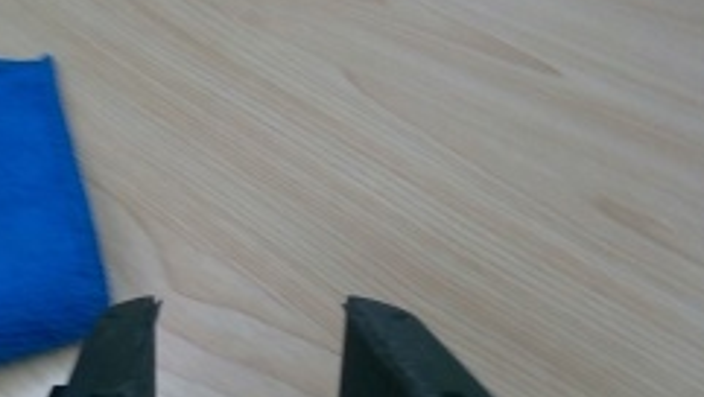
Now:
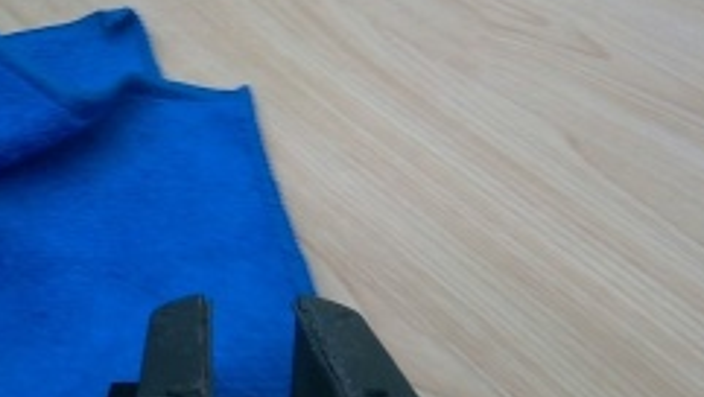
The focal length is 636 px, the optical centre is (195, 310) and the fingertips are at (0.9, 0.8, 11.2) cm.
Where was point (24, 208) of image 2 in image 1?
out of view
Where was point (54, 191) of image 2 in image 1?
out of view
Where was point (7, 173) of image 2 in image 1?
out of view
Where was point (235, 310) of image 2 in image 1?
[29, 257]
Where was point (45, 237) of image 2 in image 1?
out of view
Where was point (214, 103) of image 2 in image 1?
[16, 73]
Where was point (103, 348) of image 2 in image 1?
out of view
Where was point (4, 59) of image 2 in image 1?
out of view
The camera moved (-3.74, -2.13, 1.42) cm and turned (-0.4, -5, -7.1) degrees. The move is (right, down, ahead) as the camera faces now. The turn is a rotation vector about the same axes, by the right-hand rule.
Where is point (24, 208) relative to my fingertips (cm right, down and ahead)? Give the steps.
Same point in image 1: out of view, so can't triangulate
Depth ≈ 17.4 cm
Right of the camera = (x − centre x) × depth / focal length = (24 − 195) × 17.4 / 636 = -4.7 cm
Down from the camera = (y − centre y) × depth / focal length = (208 − 310) × 17.4 / 636 = -2.8 cm
Offset = (right, down, depth) − fingertips = (-4.7, -2.8, 17.4) − (0.9, 0.8, 11.2) = (-5.6, -3.6, 6.2) cm
If I closed now, would that point be between the fingertips? no
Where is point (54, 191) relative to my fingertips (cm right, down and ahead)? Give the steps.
Same point in image 1: out of view, so can't triangulate
Depth ≈ 17.9 cm
Right of the camera = (x − centre x) × depth / focal length = (54 − 195) × 17.9 / 636 = -4.0 cm
Down from the camera = (y − centre y) × depth / focal length = (191 − 310) × 17.9 / 636 = -3.3 cm
Offset = (right, down, depth) − fingertips = (-4.0, -3.3, 17.9) − (0.9, 0.8, 11.2) = (-4.9, -4.1, 6.7) cm
If I closed now, would that point be between the fingertips? no
